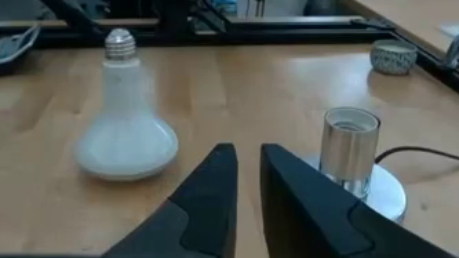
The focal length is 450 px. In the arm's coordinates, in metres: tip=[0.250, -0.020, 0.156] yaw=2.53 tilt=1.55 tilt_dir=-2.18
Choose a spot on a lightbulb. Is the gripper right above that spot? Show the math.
Lightbulb: at (126, 146)
Where the gripper would land: below the image
Gap right in the image ≈ -0.075 m
Gap up in the image ≈ 0.232 m
Image right, in the arm's axes = (cos(yaw), sin(yaw)) = (cos(2.53), sin(2.53)) = (-0.819, 0.574)
Image up, in the arm's axes = (-sin(yaw), cos(yaw)) = (-0.574, -0.819)
Move = gap right * image right + gap up * image up = -0.075 * (-0.819, 0.574) + 0.232 * (-0.574, -0.819) = (-0.072, -0.233) m
Goal = tip + move = (0.250, -0.020) + (-0.072, -0.233) = (0.178, -0.253) m
Length of the move = sqrt((-0.072)^2 + (-0.233)^2) = 0.244 m
Lined up (within 0.02 m)? 0.244 >= 0.02, so no
